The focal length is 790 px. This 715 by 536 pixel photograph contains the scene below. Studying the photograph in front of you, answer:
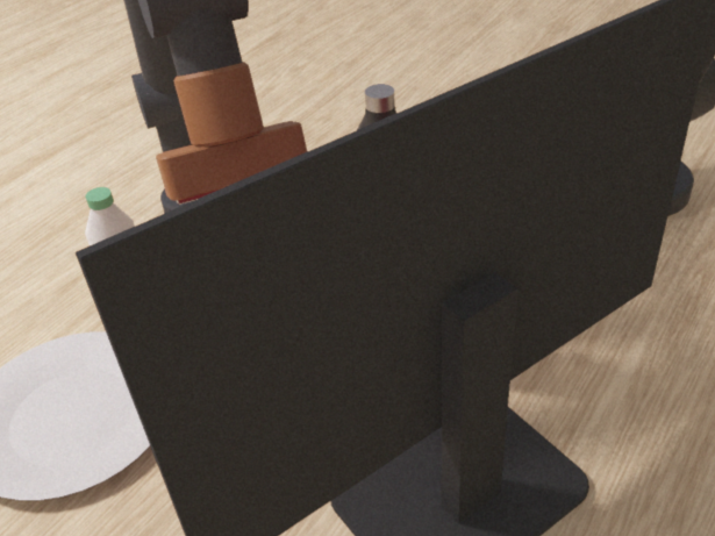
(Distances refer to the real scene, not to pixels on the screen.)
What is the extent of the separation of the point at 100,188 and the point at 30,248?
262 mm

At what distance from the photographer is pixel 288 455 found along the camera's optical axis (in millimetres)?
577

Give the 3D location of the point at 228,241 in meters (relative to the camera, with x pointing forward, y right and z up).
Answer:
(0.440, -0.071, 0.015)

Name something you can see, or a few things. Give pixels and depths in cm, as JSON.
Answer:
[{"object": "plate", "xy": [50, 421], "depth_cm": 89.2}, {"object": "monitor", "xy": [405, 300], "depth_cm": 56.6}]

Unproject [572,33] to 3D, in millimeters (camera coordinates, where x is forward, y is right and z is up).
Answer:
(1564, 427, 466)

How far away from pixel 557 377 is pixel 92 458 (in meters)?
0.516

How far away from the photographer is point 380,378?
1.960 feet

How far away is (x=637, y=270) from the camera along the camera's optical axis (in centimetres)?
77.0

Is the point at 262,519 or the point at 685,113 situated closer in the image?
the point at 262,519

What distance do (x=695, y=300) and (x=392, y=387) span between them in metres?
0.534

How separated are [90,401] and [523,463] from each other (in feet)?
1.601

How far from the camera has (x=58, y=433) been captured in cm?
87.9

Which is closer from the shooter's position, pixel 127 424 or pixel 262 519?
pixel 262 519

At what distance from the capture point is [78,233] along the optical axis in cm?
116.5

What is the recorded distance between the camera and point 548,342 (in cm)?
73.3

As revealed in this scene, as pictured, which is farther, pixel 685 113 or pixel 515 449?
pixel 515 449

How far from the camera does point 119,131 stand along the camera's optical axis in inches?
54.39

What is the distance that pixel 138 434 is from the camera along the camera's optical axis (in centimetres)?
85.9
